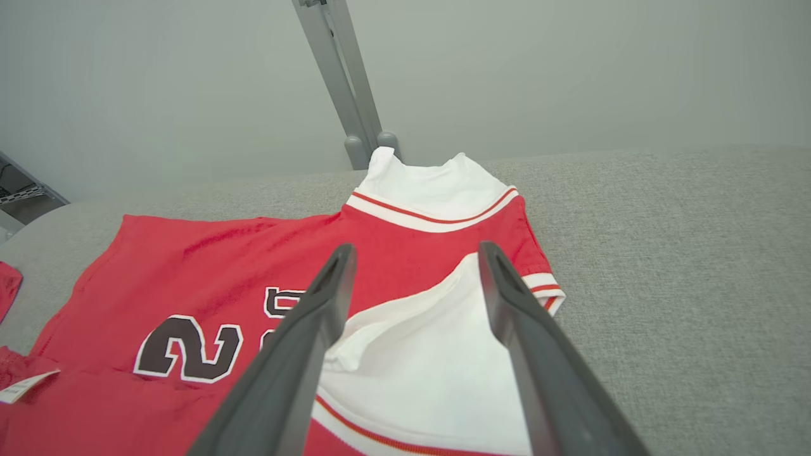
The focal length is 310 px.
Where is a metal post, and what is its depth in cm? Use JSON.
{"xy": [346, 82], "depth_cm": 54.3}
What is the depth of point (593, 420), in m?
0.055
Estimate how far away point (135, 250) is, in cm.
30.3
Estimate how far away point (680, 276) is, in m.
0.201
